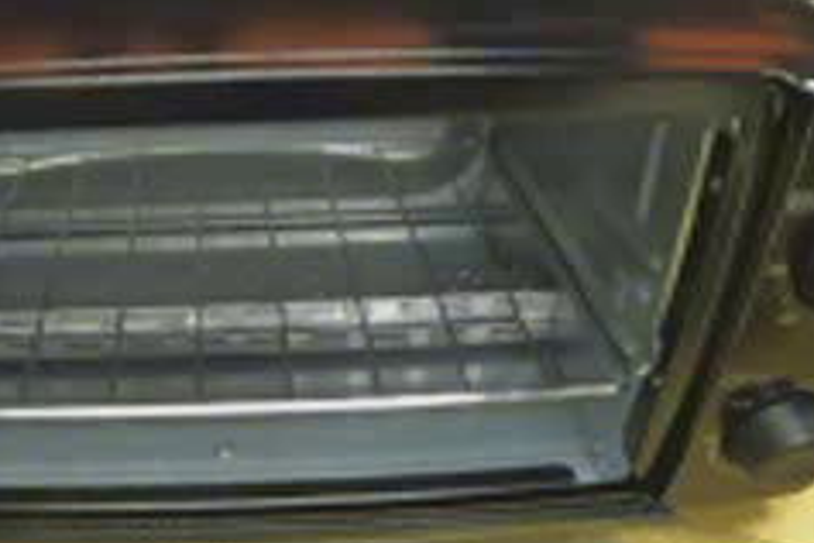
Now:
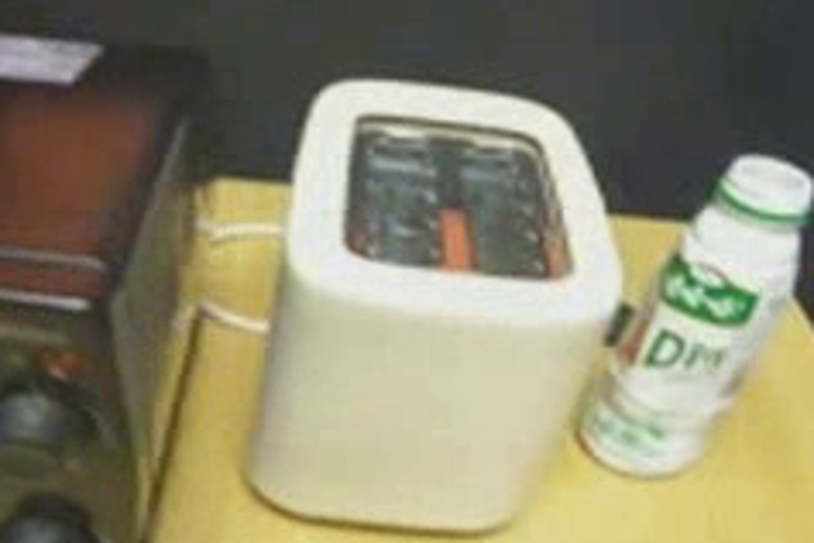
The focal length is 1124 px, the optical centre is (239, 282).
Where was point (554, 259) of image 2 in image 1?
out of view
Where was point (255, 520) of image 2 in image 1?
out of view
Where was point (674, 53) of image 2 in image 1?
out of view
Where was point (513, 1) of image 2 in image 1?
out of view
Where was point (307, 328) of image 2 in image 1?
out of view
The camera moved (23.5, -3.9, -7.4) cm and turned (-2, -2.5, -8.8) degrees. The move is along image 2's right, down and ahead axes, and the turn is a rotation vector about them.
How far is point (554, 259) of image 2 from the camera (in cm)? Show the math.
Match in image 1: out of view, so can't triangulate
Depth ≈ 42.0 cm
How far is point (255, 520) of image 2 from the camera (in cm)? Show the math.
Match in image 1: out of view, so can't triangulate
Depth ≈ 48.3 cm
